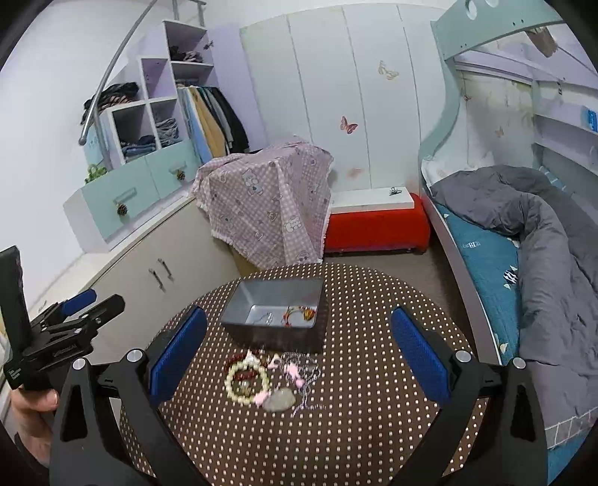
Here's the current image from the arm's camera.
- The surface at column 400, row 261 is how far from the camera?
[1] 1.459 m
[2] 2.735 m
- [1] 1.459 m
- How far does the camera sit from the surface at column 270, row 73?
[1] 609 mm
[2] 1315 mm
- [2] 1315 mm
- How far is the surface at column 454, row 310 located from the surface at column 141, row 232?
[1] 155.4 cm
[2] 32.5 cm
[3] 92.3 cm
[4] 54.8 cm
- [1] 155.4 cm
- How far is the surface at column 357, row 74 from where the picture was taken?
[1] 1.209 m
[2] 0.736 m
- [1] 1.209 m
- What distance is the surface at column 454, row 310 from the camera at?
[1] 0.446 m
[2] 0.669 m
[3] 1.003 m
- [3] 1.003 m
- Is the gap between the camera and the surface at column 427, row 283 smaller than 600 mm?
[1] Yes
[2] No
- [2] No
